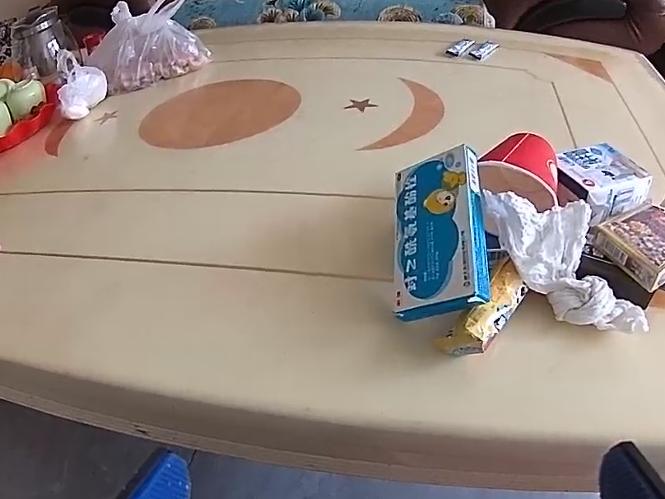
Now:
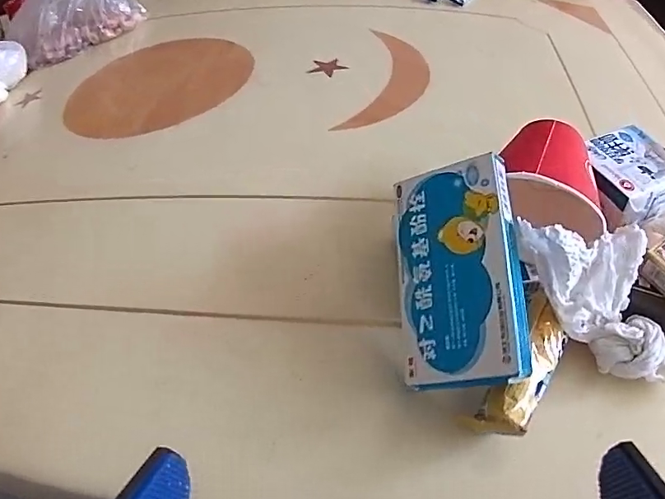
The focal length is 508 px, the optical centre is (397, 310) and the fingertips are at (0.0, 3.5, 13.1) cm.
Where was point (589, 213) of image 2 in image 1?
[543, 191]
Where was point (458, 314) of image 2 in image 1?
[434, 256]
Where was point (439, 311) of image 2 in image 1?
[420, 255]
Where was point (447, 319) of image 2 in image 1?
[426, 260]
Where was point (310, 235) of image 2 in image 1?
[331, 219]
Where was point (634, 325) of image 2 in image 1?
[583, 280]
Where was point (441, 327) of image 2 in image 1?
[421, 266]
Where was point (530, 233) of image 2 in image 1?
[492, 201]
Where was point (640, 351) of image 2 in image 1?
[588, 299]
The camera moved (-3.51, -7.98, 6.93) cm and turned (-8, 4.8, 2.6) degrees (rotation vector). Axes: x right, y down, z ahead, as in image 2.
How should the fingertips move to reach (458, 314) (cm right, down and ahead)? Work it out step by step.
Same point in image 1: (434, 256)
Lens distortion: small
With the camera's turn undone = (434, 256) rotated by (8, -4.8, -2.6) degrees = (388, 182)
Parallax in y = 182 - 314 = -132 px
Pixels from centre = 182 - 310 = -128 px
Depth = (focal length * move down - pixels from centre * move ahead) / parallax = (508 * (-7.98) - (-128) * 6.93) / (-132) = (-4053.84 - (-887.04)) / (-132) = -3166.8 / (-132) = 24.0 cm
Right of the camera = (x - centre x) * depth / focal length = (458 - 397) * 24.0 / 508 = 2.9 cm
Down from the camera = (y - centre y) * depth / focal length = (314 - 310) * 24.0 / 508 = 0.2 cm
From the fingertips = (right, down, depth) - fingertips = (2.9, 0.2, 24.0) - (0.0, 3.5, 13.1) = (2.9, -3.3, 10.9) cm
Between the fingers? no
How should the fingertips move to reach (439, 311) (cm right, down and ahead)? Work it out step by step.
Same point in image 1: (420, 255)
Lens distortion: small
With the camera's turn undone = (420, 255) rotated by (8, -4.8, -2.6) degrees = (373, 182)
Parallax in y = 182 - 311 = -129 px
Pixels from centre = 182 - 310 = -128 px
Depth = (focal length * move down - pixels from centre * move ahead) / parallax = (508 * (-7.98) - (-128) * 6.93) / (-129) = (-4053.84 - (-887.04)) / (-129) = -3166.8 / (-129) = 24.5 cm
Right of the camera = (x - centre x) * depth / focal length = (439 - 397) * 24.5 / 508 = 2.0 cm
Down from the camera = (y - centre y) * depth / focal length = (311 - 310) * 24.5 / 508 = 0.0 cm
From the fingertips = (right, down, depth) - fingertips = (2.0, 0.0, 24.5) - (0.0, 3.5, 13.1) = (2.0, -3.5, 11.4) cm
Between the fingers? no
